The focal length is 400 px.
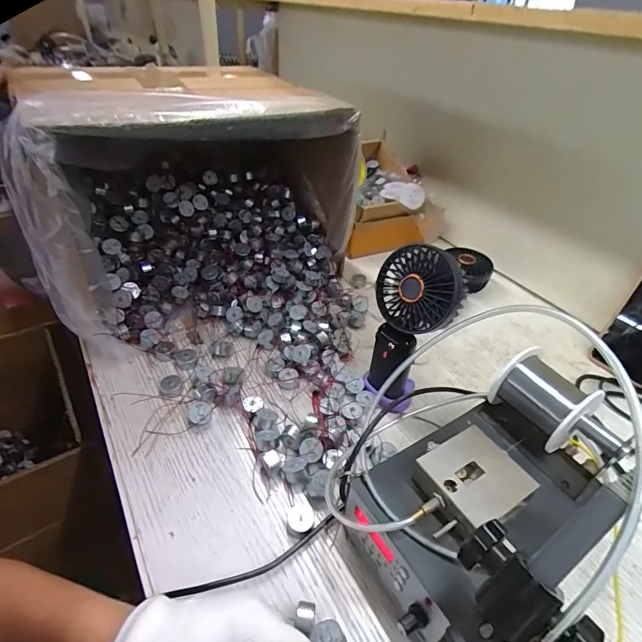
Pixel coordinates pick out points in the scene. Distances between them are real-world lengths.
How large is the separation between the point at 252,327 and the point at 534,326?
410 mm

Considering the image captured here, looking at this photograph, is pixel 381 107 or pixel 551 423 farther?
pixel 381 107

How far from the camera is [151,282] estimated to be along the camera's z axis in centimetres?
54.4

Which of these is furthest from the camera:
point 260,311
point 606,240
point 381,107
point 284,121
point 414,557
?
point 381,107

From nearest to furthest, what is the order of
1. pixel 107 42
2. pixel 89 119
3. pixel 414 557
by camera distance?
pixel 414 557 → pixel 89 119 → pixel 107 42

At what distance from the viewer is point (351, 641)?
11.56 inches

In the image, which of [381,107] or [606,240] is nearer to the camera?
[606,240]

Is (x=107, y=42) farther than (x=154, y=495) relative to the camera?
Yes

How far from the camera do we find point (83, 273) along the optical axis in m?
0.423

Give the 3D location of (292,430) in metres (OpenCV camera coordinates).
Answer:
(-0.028, 0.111, 0.409)

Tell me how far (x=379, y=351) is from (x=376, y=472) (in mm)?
143

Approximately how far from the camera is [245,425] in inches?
16.89

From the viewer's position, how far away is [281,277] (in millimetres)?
567

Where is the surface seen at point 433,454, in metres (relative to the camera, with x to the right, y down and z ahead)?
(0.087, 0.103, 0.310)

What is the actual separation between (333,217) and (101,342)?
0.341m

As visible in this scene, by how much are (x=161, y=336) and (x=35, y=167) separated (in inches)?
8.55

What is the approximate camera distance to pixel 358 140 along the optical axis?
1.688 feet

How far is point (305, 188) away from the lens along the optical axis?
633 millimetres

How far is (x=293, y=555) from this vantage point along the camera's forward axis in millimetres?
339

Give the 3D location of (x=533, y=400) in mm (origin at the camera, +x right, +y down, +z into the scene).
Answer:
(175, 65, 330)

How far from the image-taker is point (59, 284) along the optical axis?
1.378ft

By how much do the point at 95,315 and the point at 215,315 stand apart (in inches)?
5.54

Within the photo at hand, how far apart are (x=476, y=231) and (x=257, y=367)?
0.492m
